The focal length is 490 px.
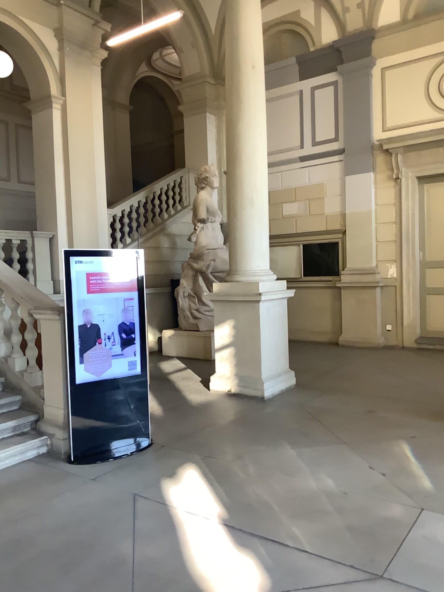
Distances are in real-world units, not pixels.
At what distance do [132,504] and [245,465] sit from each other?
39.6 inches

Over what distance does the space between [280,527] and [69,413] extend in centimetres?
212

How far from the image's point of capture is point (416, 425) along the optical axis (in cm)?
469

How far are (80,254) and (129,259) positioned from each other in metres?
0.46

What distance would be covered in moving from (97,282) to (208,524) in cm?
228

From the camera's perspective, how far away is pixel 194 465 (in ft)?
13.0

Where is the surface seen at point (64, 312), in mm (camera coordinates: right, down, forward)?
(-1402, 204, 4398)

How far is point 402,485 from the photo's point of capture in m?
3.46

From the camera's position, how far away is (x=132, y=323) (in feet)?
15.0

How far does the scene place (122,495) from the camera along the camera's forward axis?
3471 mm

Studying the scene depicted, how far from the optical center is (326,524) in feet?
9.78

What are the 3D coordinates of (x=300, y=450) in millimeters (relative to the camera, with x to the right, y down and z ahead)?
(680, 1380, 4191)

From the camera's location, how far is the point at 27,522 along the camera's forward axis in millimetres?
3117

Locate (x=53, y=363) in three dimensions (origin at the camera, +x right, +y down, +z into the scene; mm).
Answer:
(-1529, 670, 4465)

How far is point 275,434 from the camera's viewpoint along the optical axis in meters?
4.64

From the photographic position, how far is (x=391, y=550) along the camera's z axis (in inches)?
107
